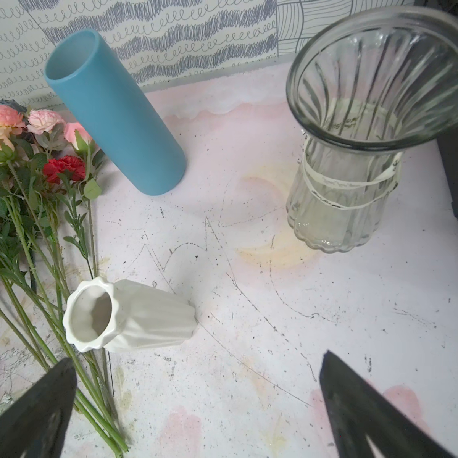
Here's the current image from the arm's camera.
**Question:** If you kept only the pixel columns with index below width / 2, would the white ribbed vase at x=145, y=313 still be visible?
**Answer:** Yes

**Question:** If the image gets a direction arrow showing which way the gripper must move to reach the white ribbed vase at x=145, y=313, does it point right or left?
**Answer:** Left

